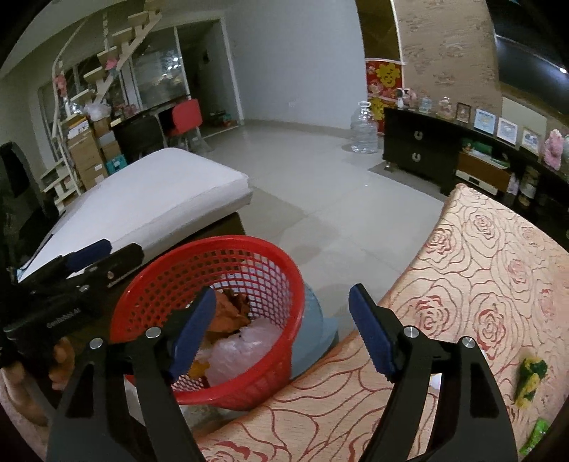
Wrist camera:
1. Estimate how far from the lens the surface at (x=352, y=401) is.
151 mm.
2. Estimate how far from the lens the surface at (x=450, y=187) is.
993 mm.
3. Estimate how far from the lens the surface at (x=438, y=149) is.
948 mm.
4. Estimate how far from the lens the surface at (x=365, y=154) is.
1591 mm.
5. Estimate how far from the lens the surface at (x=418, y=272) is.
250 mm.
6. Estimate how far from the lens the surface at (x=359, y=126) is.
1521 mm.
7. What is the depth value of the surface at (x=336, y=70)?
1582 mm.
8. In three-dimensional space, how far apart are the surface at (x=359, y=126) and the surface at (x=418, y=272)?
1620 mm.
